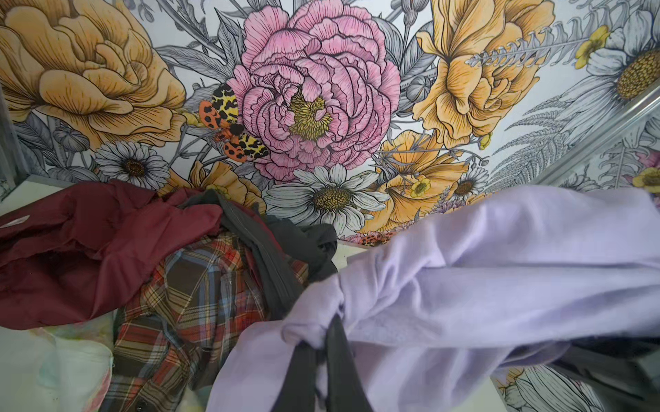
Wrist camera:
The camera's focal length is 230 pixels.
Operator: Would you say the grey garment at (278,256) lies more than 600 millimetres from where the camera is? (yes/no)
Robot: no
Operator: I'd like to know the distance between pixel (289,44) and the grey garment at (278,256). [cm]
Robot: 34.2 centimetres
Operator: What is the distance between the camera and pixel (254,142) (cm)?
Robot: 49.5 centimetres
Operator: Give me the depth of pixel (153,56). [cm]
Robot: 37.1 centimetres
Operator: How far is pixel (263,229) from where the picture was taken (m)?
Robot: 0.481 metres
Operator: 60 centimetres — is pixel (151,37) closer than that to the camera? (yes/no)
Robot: yes
